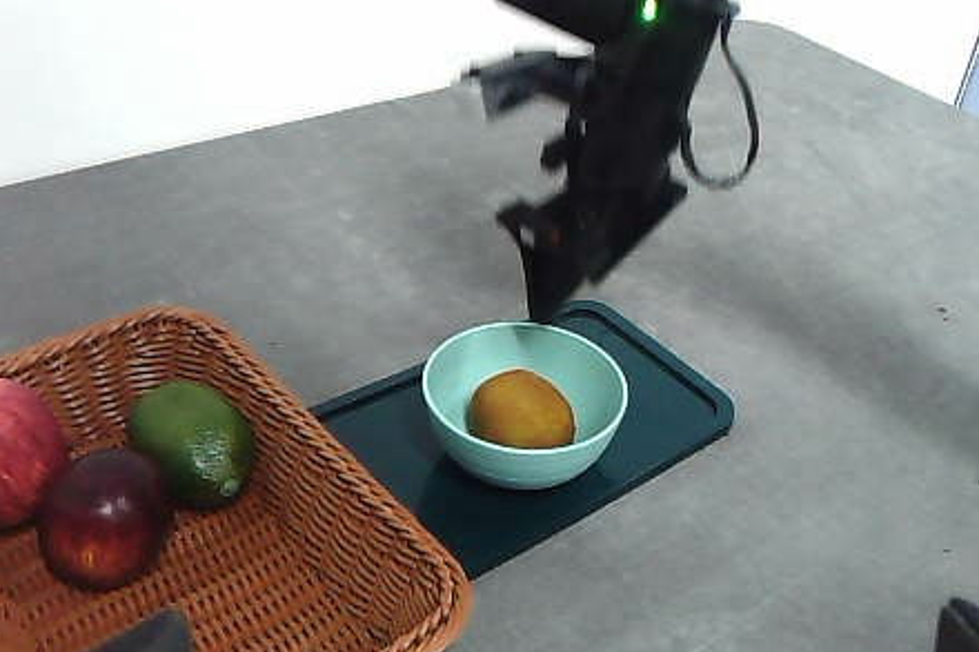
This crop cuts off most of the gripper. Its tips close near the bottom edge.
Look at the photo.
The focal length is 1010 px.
The distance separating the dark red-purple fruit at x=101, y=521 from the fingertips is 417 mm.
Only counting the approach direction, the green rounded fruit at x=194, y=443 is forward of the fingertip plane by 373 mm.
For the fingers to line up with the green rounded fruit at x=194, y=443, the hand should shift 194 mm left.
